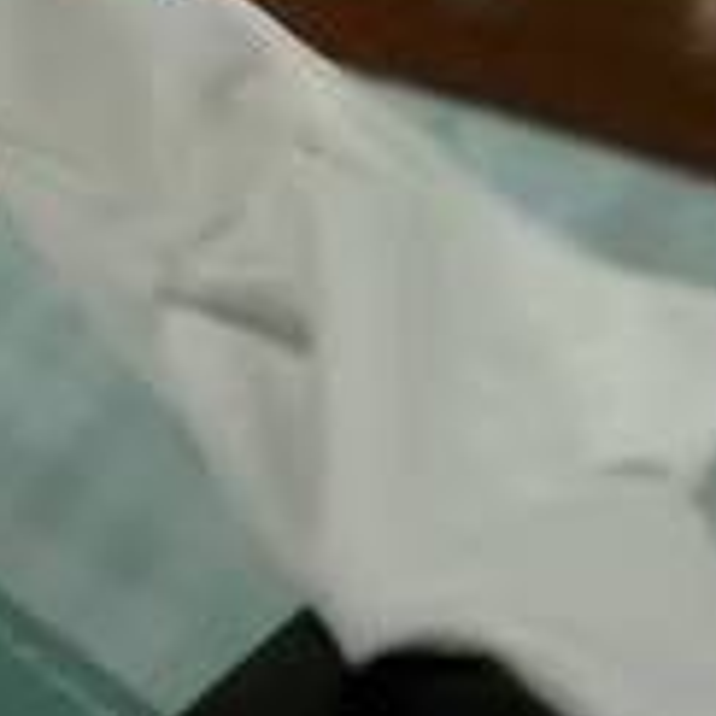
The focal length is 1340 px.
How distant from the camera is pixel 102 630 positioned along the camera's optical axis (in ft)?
2.334

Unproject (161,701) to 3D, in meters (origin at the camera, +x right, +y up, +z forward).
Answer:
(-0.099, -0.173, 0.676)

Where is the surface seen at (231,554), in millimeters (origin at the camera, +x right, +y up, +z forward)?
(-66, -103, 702)

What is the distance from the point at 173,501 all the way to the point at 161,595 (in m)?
0.053

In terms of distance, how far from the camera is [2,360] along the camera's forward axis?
83.3 cm

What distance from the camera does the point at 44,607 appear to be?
2.407 ft

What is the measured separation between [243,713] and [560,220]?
58.7cm

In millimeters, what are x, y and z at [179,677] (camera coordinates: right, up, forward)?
(-91, -162, 679)

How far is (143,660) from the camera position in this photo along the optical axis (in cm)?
69.3

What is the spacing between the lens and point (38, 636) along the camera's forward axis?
0.726 metres

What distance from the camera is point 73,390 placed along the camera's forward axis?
2.619 feet

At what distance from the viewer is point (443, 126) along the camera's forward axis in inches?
30.78

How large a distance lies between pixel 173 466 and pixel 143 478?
0.063 ft

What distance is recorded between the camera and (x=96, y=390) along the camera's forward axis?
791 millimetres

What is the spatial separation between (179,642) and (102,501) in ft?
0.341

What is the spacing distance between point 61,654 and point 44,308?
230 mm

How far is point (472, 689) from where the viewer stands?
6.07 inches

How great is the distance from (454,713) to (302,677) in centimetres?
2.0
